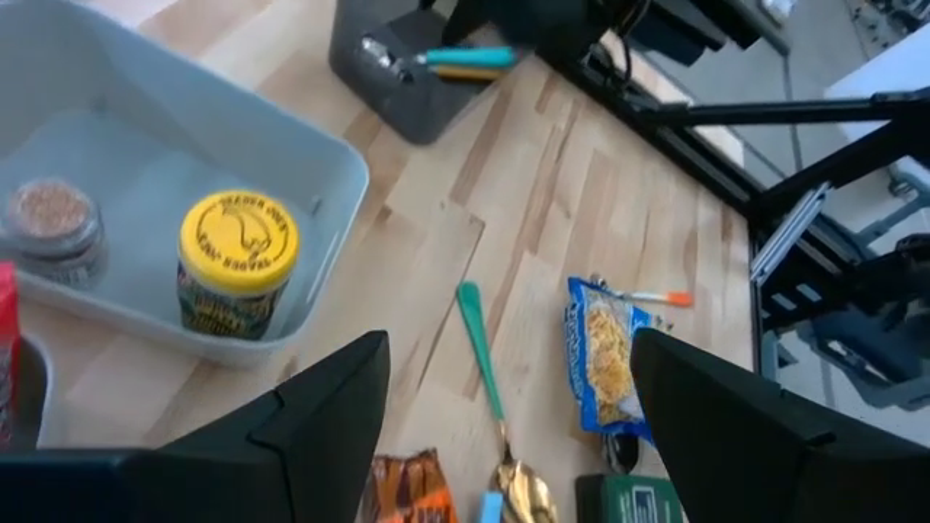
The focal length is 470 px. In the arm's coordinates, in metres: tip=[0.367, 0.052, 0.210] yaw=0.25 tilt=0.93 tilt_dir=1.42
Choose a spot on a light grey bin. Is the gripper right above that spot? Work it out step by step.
Light grey bin: at (124, 122)
Going straight down, the gripper lands at: (313, 449)
Offset right in the image ≈ -0.153 m
Offset up in the image ≈ 0.190 m
Image right, in the arm's axes = (cos(yaw), sin(yaw)) = (cos(0.25), sin(0.25)) = (0.969, 0.247)
Image up, in the arm's axes = (-sin(yaw), cos(yaw)) = (-0.247, 0.969)
Move = offset right × image right + offset up × image up = -0.153 × (0.969, 0.247) + 0.190 × (-0.247, 0.969) = (-0.195, 0.146) m
New position = tip + move = (0.367, 0.052) + (-0.195, 0.146) = (0.172, 0.198) m
Distance to move = √((-0.195)² + 0.146²) = 0.244 m
Lined up (within 0.02 m)? 0.244 ≥ 0.02, so no
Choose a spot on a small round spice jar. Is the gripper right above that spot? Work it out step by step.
Small round spice jar: at (53, 224)
Going straight down, the gripper lands at: (313, 449)
Offset right in the image ≈ -0.145 m
Offset up in the image ≈ 0.083 m
Image right, in the arm's axes = (cos(yaw), sin(yaw)) = (cos(0.25), sin(0.25)) = (0.969, 0.247)
Image up, in the arm's axes = (-sin(yaw), cos(yaw)) = (-0.247, 0.969)
Move = offset right × image right + offset up × image up = -0.145 × (0.969, 0.247) + 0.083 × (-0.247, 0.969) = (-0.161, 0.045) m
New position = tip + move = (0.367, 0.052) + (-0.161, 0.045) = (0.206, 0.097) m
Distance to move = √((-0.161)² + 0.045²) = 0.167 m
Lined up (within 0.02 m)? 0.167 ≥ 0.02, so no
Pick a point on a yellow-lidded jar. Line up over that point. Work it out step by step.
Yellow-lidded jar: at (240, 234)
Going straight down, the gripper lands at: (313, 449)
Offset right in the image ≈ -0.065 m
Offset up in the image ≈ 0.074 m
Image right, in the arm's axes = (cos(yaw), sin(yaw)) = (cos(0.25), sin(0.25)) = (0.969, 0.247)
Image up, in the arm's axes = (-sin(yaw), cos(yaw)) = (-0.247, 0.969)
Move = offset right × image right + offset up × image up = -0.065 × (0.969, 0.247) + 0.074 × (-0.247, 0.969) = (-0.081, 0.056) m
New position = tip + move = (0.367, 0.052) + (-0.081, 0.056) = (0.286, 0.108) m
Distance to move = √((-0.081)² + 0.056²) = 0.098 m
Already lined up (within 0.02 m)? 0.098 ≥ 0.02, so no
